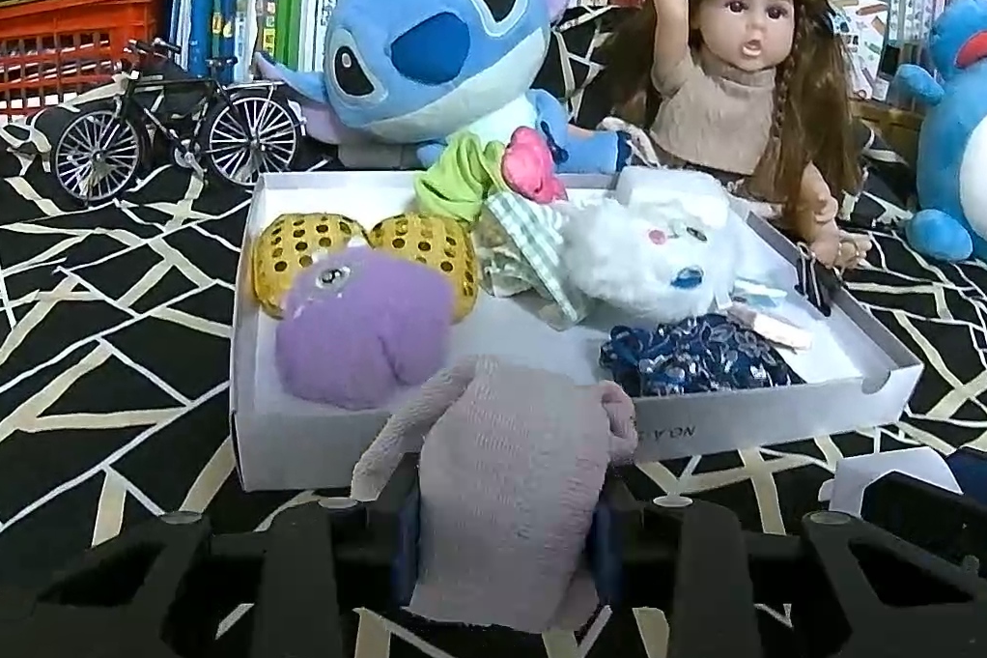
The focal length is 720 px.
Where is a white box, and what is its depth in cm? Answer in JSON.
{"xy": [756, 428], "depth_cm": 28.4}
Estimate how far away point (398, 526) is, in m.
0.099
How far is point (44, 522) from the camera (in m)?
0.205
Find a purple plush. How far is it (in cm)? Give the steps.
Pixel: (360, 336)
Opposite edges: (280, 311), (449, 348)
Size in the image = sqrt((449 - 280)^2 + (348 - 311)^2) = 173 px
Physical size: about 7.4 cm
Distance from the camera = focal length * physical size / size in the image = 720 * 7.4 / 173 = 30.8 cm
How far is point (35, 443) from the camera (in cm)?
23.5
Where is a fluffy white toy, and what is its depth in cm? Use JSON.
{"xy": [650, 259], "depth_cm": 30.3}
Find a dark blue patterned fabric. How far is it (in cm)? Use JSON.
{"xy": [693, 356], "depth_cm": 29.7}
